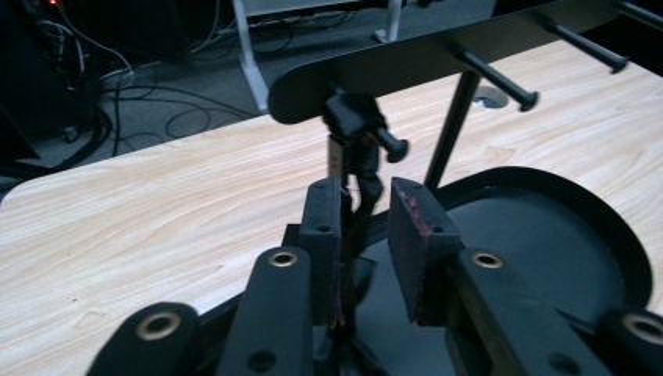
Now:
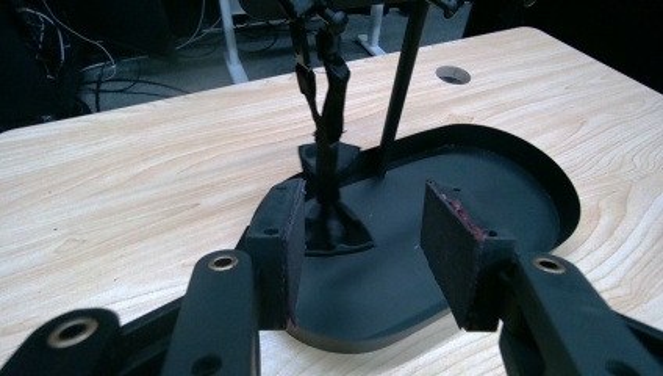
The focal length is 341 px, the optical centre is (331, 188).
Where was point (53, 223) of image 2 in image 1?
[73, 292]
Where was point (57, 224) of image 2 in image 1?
[76, 294]
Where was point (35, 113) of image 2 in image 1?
[57, 126]
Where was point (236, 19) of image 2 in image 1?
[251, 20]
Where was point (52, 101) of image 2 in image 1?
[73, 112]
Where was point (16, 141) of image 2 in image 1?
[34, 194]
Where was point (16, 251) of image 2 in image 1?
[35, 328]
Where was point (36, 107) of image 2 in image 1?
[58, 119]
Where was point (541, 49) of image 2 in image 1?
[586, 60]
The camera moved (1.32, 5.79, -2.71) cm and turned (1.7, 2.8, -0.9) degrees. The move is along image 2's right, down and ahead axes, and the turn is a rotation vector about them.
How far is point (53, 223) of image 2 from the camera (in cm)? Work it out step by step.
In image 1: (73, 292)
Lens distortion: small
Corrected for the turn = (73, 292) rotated by (-1.7, -2.8, 0.9) degrees = (41, 303)
Shift in y = 303 − 223 = 80 px
Pixels from centre = 303 − 188 = 115 px
Depth = (focal length × move down − pixels from centre × move ahead) ÷ shift = (341 × 5.79 − 115 × (-2.71)) ÷ 80 = (1974.39 − (-311.65)) ÷ 80 = 2286.04 ÷ 80 = 28.6 cm
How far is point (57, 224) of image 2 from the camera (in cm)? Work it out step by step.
In image 1: (76, 294)
Lens distortion: small
Corrected for the turn = (76, 294) rotated by (-1.7, -2.8, 0.9) degrees = (44, 305)
Shift in y = 305 − 224 = 81 px
Pixels from centre = 305 − 188 = 117 px
Depth = (focal length × move down − pixels from centre × move ahead) ÷ shift = (341 × 5.79 − 117 × (-2.71)) ÷ 81 = (1974.39 − (-317.07)) ÷ 81 = 2291.46 ÷ 81 = 28.3 cm
